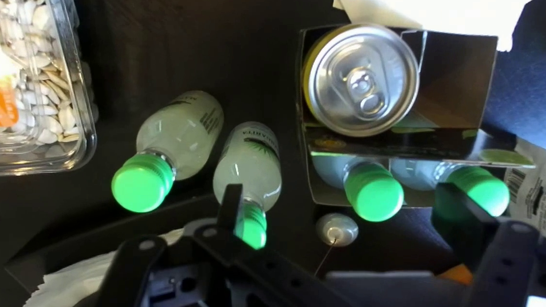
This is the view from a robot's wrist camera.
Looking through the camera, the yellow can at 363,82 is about 7.0 in away.
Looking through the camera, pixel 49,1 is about 9.5 in away.
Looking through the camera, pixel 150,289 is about 3.6 in away.
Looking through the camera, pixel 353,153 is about 7.0 in away.
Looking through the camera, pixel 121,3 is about 11.7 in away.
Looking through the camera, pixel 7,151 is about 11.7 in away.
